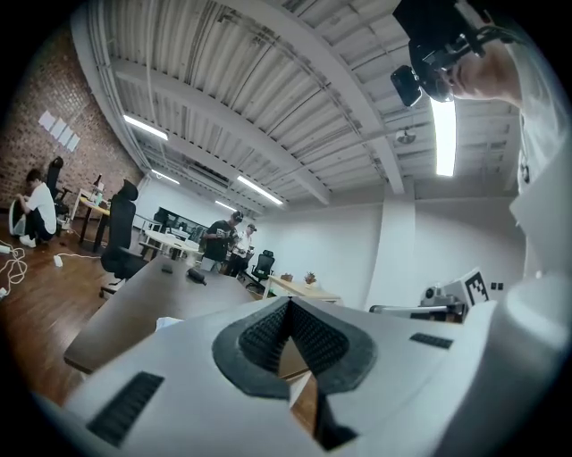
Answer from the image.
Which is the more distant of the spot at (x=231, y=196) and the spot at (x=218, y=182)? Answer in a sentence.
That would be the spot at (x=231, y=196).

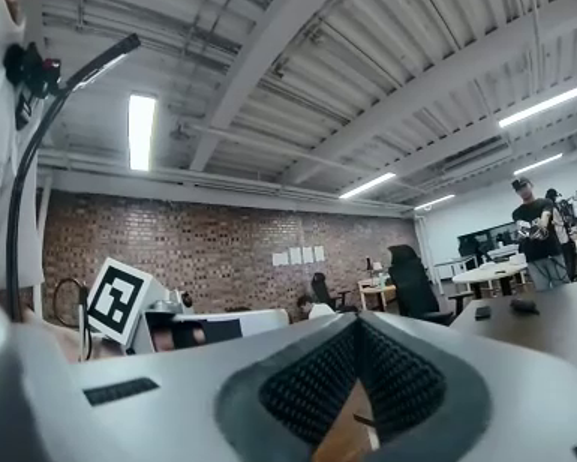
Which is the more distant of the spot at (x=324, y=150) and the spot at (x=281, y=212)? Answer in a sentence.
That would be the spot at (x=281, y=212).

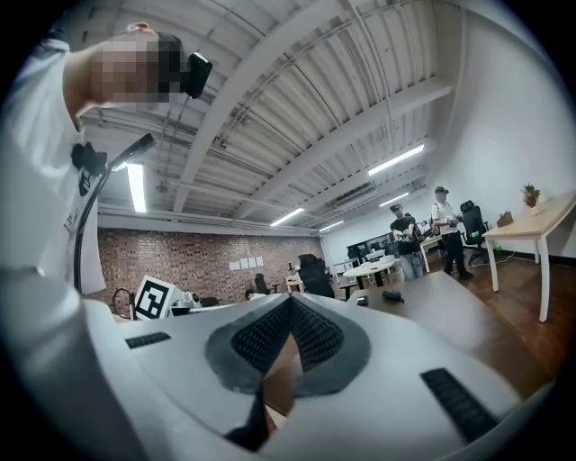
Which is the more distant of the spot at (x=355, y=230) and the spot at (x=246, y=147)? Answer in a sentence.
That would be the spot at (x=355, y=230).

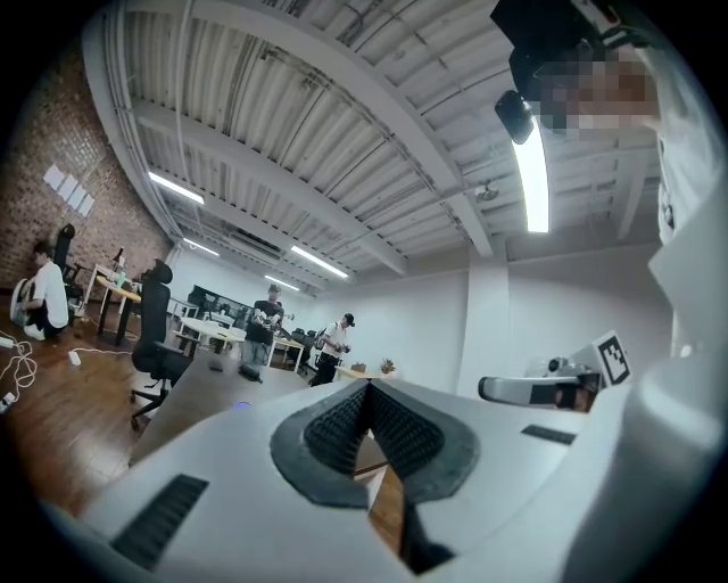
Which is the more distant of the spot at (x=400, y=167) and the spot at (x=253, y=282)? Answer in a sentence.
That would be the spot at (x=253, y=282).

